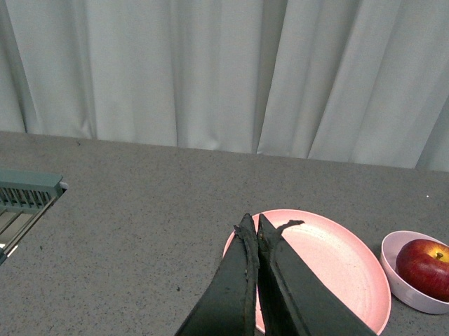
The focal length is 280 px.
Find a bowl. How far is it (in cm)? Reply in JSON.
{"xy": [419, 301], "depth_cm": 35.8}
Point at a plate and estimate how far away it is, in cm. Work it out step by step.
Location: (342, 262)
Edges: (289, 209), (390, 310)
Size in pixels = √((390 − 289)² + (310 − 209)²) = 143 px
Physical size ≈ 19.9 cm
Depth = focal length × physical size ÷ size in pixels = 280 × 19.9 ÷ 143 = 39.0 cm
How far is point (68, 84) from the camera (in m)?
0.651
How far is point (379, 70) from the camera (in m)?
0.575
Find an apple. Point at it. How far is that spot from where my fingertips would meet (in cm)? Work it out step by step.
Where the fingertips would meet: pixel (252, 223), depth ≈ 10.2 cm
Apple: pixel (423, 258), depth ≈ 36.6 cm
Forward = object depth − fingertip depth = 36.6 − 10.2 = 26.4 cm
Right of the fingertips ≈ 25.3 cm
Down from the fingertips ≈ 9.6 cm
Total distance = √(forward² + right² + down²) = √(26.4² + 25.3² + 9.6²) = 37.8 cm
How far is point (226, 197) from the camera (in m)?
0.553
